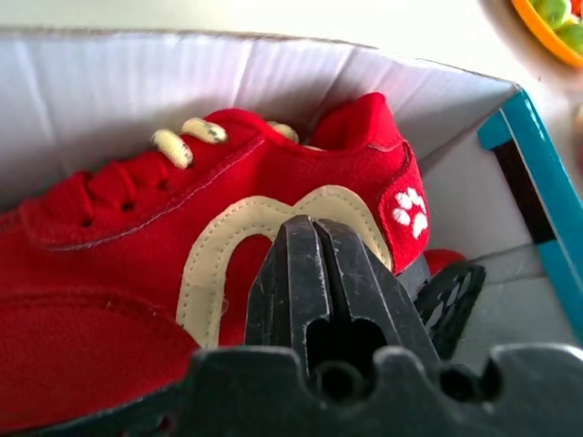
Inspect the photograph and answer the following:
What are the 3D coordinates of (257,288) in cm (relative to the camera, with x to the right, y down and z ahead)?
(-0.6, 1.4, 7.5)

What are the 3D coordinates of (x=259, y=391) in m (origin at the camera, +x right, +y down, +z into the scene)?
(-0.004, 0.025, 0.052)

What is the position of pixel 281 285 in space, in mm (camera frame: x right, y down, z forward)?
(-1, 12, 67)

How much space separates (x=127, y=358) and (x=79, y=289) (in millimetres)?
20

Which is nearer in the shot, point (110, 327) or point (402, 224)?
point (110, 327)

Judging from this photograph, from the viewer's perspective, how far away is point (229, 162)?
106mm

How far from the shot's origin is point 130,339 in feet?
0.285

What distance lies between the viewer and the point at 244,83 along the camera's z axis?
0.109 metres

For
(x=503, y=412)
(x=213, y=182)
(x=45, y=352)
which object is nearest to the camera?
(x=503, y=412)

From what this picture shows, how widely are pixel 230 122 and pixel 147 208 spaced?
0.125ft

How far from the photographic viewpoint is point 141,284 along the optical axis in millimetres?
92

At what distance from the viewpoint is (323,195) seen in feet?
0.372

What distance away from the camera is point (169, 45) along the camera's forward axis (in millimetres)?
84

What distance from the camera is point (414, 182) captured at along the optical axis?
0.121 metres

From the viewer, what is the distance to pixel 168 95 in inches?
3.91

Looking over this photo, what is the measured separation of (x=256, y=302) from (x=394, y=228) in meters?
0.058

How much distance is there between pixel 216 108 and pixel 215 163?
0.020 meters

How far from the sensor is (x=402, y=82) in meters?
0.132

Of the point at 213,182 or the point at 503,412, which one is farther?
the point at 213,182

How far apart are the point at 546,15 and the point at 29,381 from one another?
1.400 ft

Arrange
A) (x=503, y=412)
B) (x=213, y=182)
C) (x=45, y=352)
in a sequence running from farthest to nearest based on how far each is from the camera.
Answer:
(x=213, y=182) > (x=45, y=352) > (x=503, y=412)

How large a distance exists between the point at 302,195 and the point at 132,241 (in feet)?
0.169
